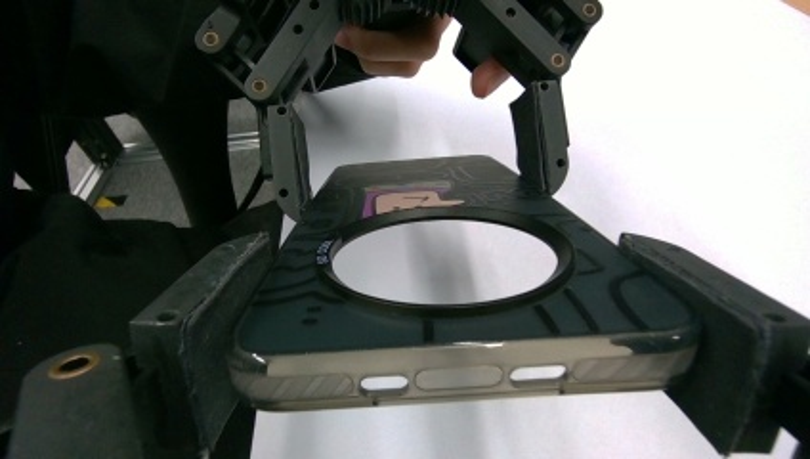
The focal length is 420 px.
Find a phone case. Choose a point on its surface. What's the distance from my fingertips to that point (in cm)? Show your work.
Where the fingertips would meet: pixel (436, 261), depth: about 11.2 cm
Phone case: pixel (335, 349), depth: about 6.5 cm
Ahead = object depth - fingertip depth = 6.5 - 11.2 = -4.7 cm
Right of the fingertips: about -2.0 cm
Down from the fingertips: about 1.0 cm
Distance = sqrt(ahead^2 + right^2 + down^2) = sqrt((-4.7)^2 + (-2.0)^2 + 1.0^2) = 5.2 cm
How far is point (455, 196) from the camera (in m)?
0.147
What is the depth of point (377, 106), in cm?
34.7
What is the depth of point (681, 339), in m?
0.067
